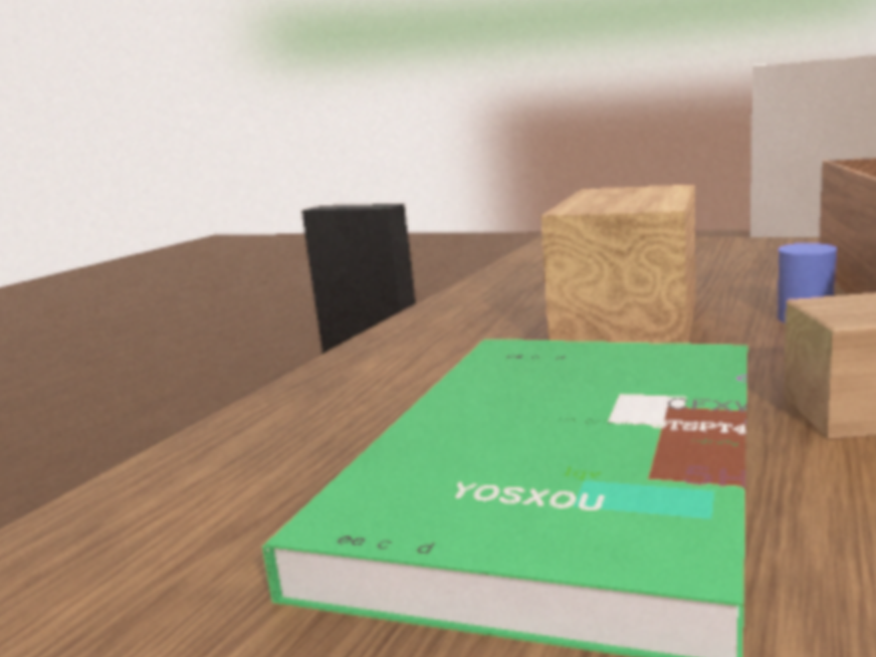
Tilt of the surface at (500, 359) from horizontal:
0 degrees
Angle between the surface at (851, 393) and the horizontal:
90 degrees
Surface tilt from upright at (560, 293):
0 degrees
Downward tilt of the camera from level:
16 degrees
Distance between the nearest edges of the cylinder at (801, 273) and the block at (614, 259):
49 mm
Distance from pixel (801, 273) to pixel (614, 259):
114 mm
